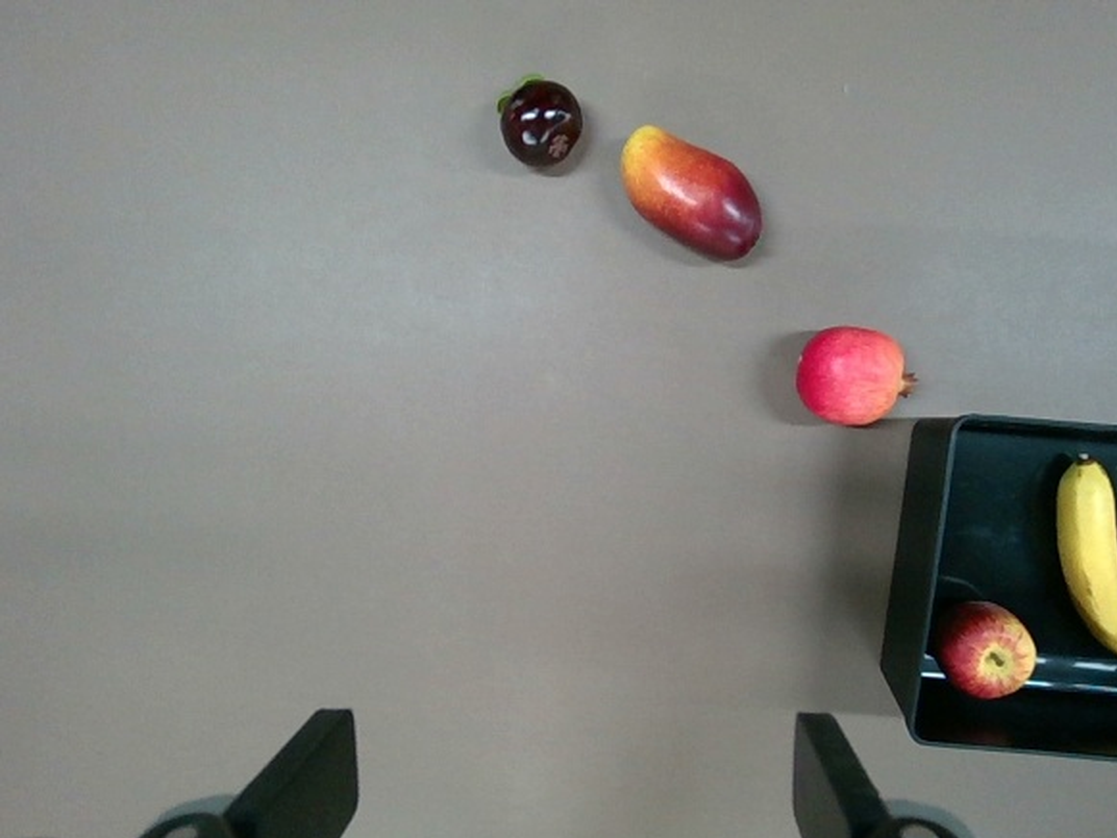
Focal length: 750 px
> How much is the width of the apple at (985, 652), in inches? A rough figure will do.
Somewhere near 3 inches.
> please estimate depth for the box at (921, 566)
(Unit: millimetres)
Around 551 millimetres.
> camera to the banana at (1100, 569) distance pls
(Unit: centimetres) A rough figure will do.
57 centimetres.
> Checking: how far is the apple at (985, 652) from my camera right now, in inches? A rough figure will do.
22 inches or so.
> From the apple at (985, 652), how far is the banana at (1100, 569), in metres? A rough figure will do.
Roughly 0.11 metres.
